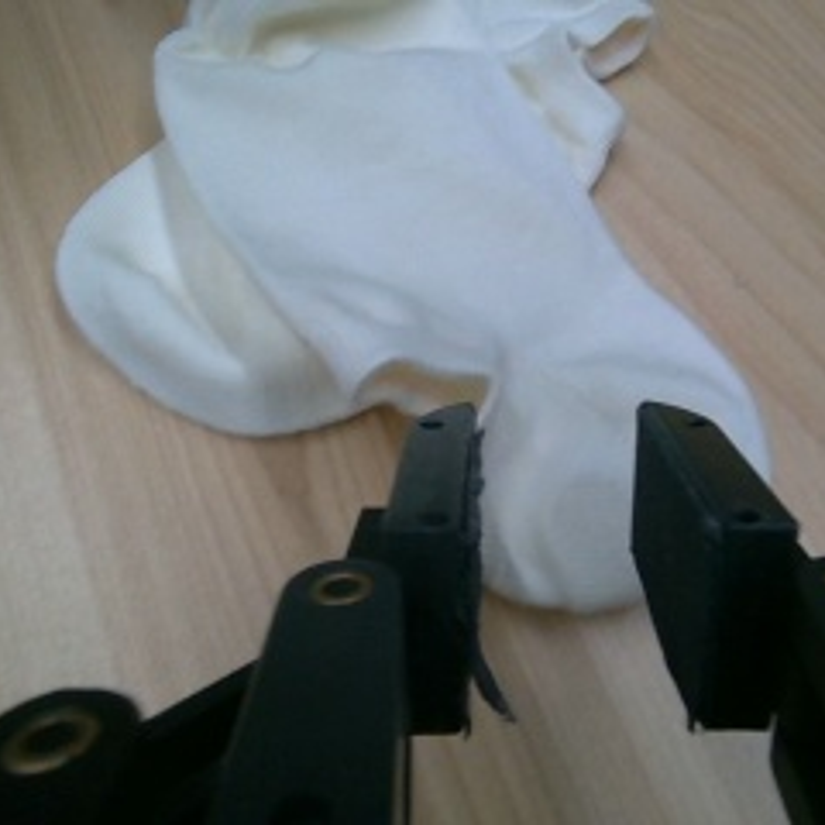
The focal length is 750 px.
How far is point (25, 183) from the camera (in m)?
0.162
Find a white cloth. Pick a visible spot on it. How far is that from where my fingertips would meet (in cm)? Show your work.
Where the fingertips would meet: pixel (555, 469), depth ≈ 11.2 cm
White cloth: pixel (345, 256), depth ≈ 14.6 cm
Ahead = object depth − fingertip depth = 14.6 − 11.2 = 3.4 cm
Right of the fingertips ≈ -3.8 cm
Down from the fingertips ≈ -3.9 cm
Distance = √(ahead² + right² + down²) = √(3.4² + (-3.8)² + (-3.9)²) = 6.4 cm
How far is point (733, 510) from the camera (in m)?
0.075
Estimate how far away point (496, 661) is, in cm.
13.4
